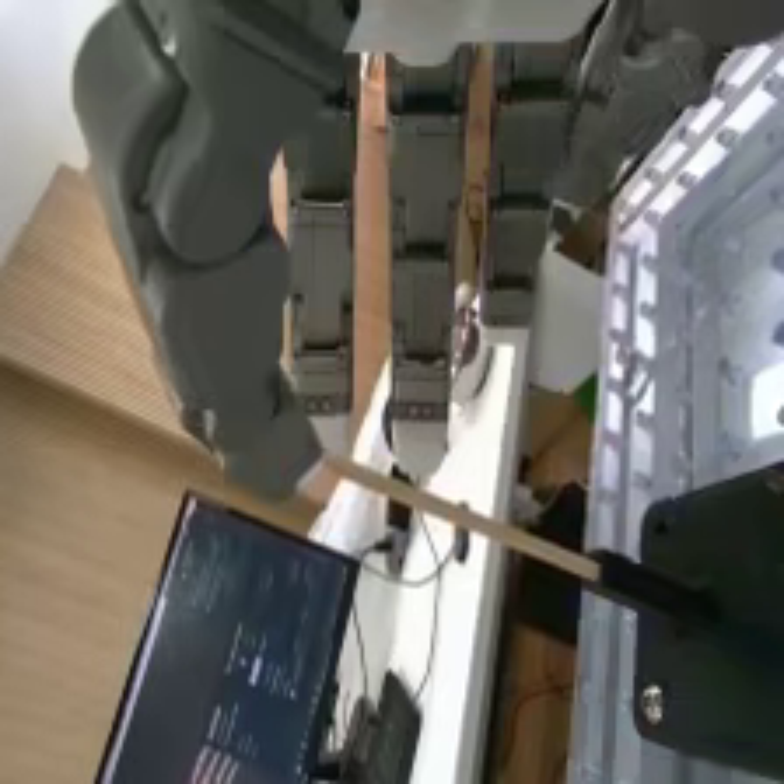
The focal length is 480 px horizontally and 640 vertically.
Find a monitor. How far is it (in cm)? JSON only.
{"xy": [232, 677], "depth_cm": 79.7}
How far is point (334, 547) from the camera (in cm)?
90.5
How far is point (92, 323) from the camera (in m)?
2.368
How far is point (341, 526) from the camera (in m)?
0.929
